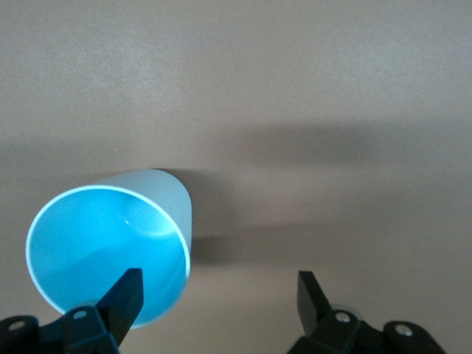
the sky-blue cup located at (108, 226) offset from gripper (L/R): Left: 0.080 m
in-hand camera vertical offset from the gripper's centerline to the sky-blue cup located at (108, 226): Up: 0.026 m
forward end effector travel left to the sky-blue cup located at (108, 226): 0.037 m
